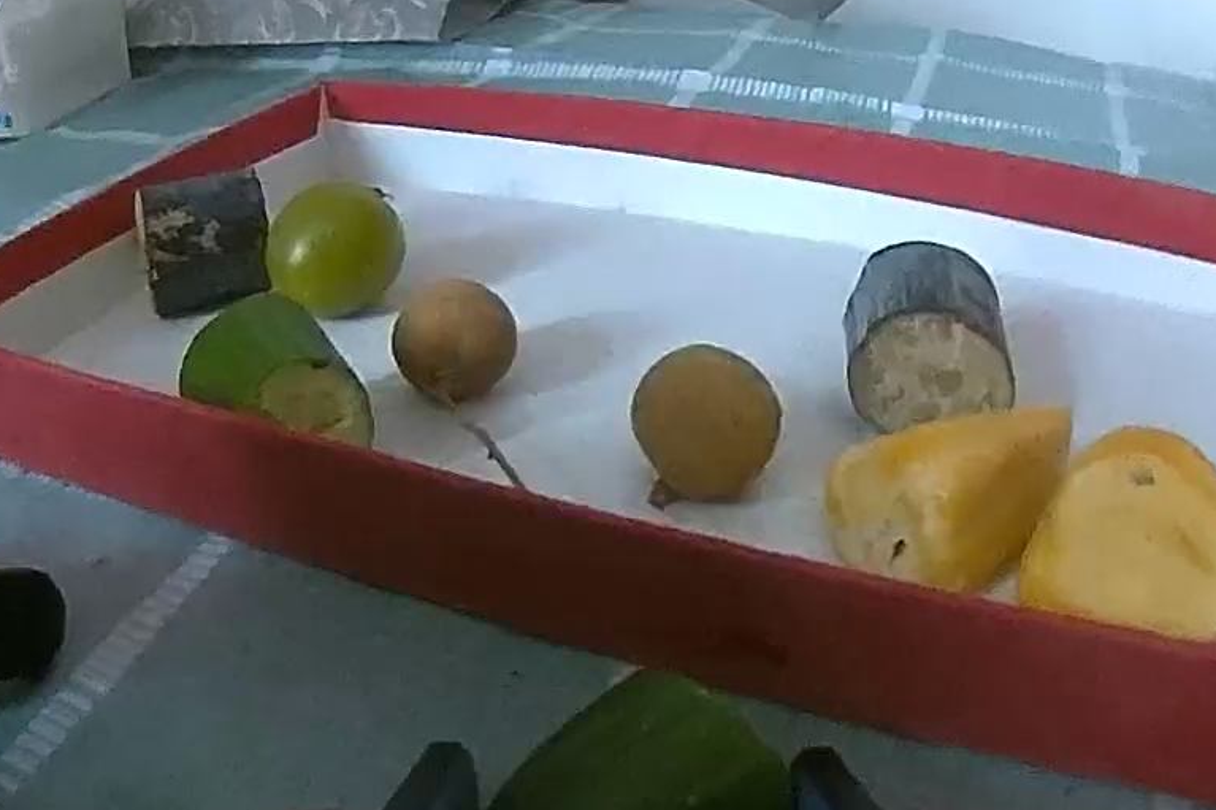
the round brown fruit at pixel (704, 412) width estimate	29 millimetres
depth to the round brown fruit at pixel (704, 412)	226 millimetres
